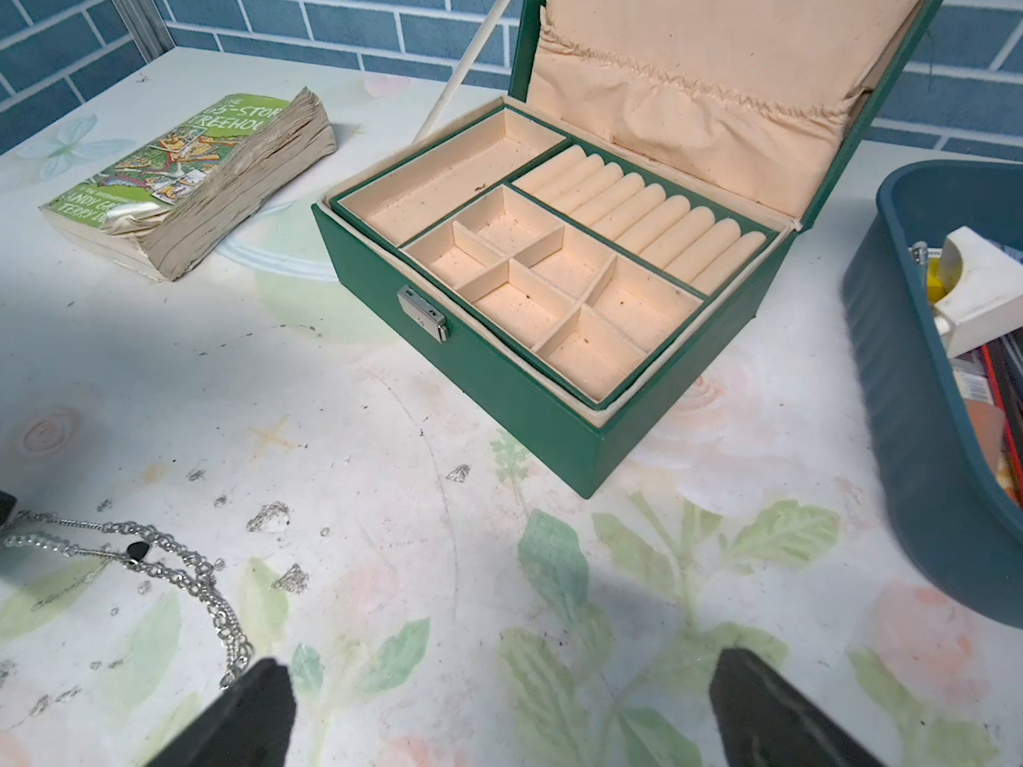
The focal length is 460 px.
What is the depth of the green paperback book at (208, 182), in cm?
36.7
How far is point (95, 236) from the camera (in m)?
0.348
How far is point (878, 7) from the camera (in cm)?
22.5
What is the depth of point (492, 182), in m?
0.328
